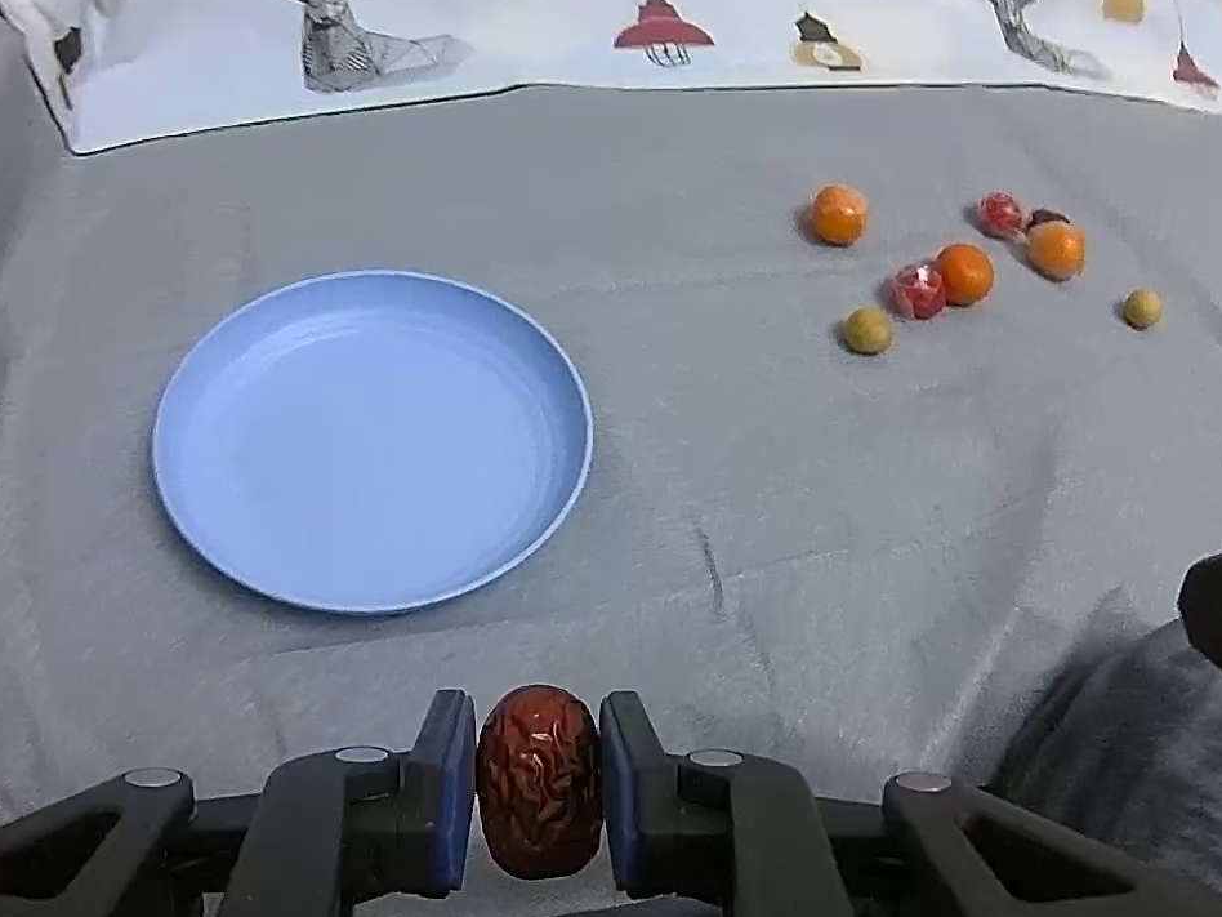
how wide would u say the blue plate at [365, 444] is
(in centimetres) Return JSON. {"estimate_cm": 19.6}
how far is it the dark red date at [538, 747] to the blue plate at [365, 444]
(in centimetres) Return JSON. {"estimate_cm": 32.2}
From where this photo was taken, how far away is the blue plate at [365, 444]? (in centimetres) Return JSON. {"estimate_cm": 43.5}
